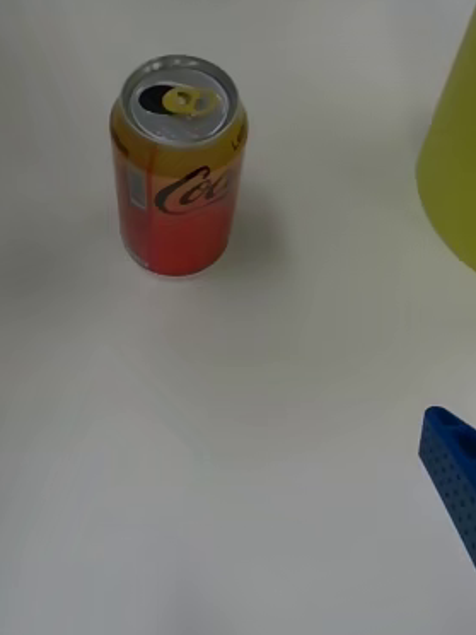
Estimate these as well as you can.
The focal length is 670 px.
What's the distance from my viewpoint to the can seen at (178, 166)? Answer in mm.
293mm
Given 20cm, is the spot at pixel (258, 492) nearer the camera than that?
no
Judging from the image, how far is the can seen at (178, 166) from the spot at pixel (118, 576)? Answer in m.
0.193m
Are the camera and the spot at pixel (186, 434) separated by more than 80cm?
no
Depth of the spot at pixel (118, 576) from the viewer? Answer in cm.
32.6cm
